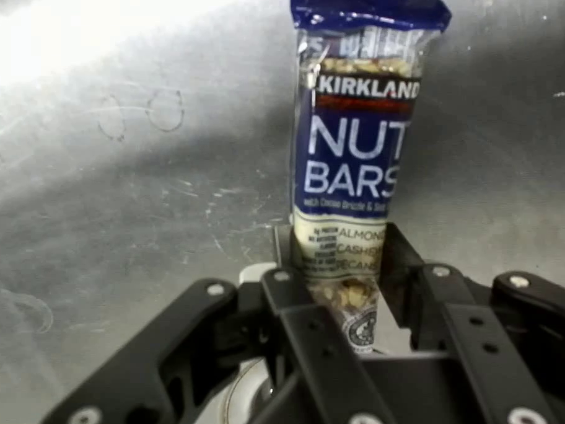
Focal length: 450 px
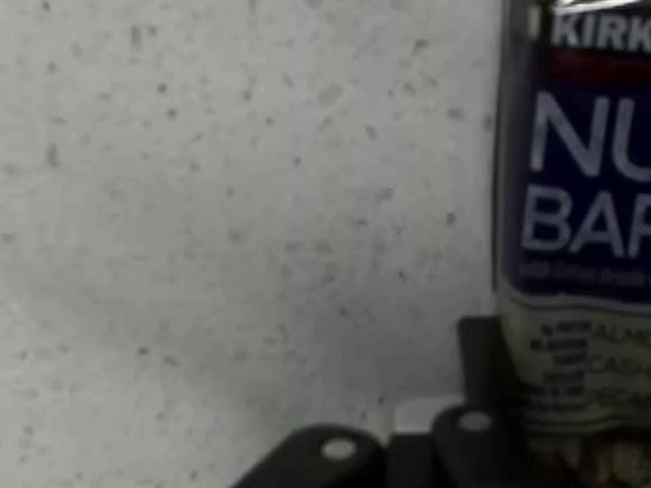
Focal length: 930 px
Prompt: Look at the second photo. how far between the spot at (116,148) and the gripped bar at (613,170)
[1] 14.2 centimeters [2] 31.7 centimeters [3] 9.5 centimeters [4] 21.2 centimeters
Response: [3] 9.5 centimeters

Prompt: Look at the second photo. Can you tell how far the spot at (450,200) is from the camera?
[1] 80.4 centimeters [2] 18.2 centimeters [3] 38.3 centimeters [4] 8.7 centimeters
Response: [2] 18.2 centimeters

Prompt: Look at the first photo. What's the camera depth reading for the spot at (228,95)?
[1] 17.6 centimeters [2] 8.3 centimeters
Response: [1] 17.6 centimeters

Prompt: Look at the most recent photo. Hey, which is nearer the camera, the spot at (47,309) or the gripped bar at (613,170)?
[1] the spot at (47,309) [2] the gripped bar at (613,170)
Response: [2] the gripped bar at (613,170)

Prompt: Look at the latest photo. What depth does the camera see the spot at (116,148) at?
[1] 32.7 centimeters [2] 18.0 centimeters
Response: [2] 18.0 centimeters

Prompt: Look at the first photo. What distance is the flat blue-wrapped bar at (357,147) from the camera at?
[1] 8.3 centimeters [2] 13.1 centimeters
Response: [2] 13.1 centimeters

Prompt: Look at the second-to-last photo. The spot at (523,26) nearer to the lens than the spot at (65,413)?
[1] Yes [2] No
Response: [2] No

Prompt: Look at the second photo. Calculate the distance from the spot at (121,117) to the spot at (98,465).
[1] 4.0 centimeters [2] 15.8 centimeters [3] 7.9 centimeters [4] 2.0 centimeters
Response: [3] 7.9 centimeters

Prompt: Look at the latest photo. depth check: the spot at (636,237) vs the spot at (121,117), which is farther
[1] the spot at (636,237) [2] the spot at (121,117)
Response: [2] the spot at (121,117)

